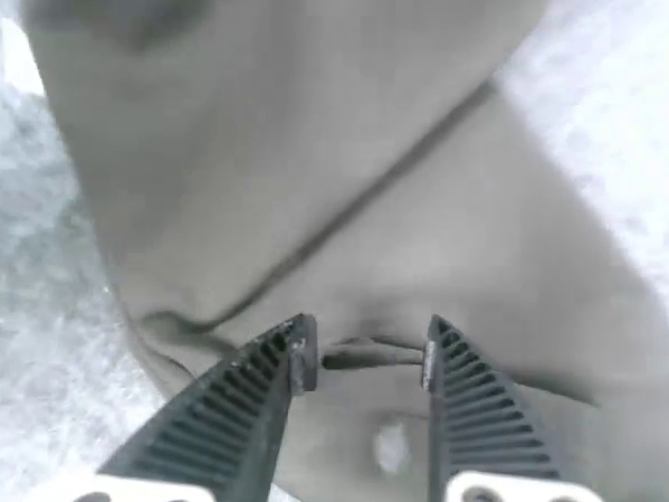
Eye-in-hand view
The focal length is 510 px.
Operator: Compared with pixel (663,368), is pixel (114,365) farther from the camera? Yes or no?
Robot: no
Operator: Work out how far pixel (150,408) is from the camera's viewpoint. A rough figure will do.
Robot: ~7 inches
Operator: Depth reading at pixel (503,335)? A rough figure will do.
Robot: ~8 inches
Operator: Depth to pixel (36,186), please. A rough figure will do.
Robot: ~7 inches
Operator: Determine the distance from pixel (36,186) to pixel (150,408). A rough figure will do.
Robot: ~3 inches
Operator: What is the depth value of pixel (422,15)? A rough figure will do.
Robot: ~7 inches
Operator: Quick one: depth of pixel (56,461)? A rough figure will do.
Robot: ~7 inches
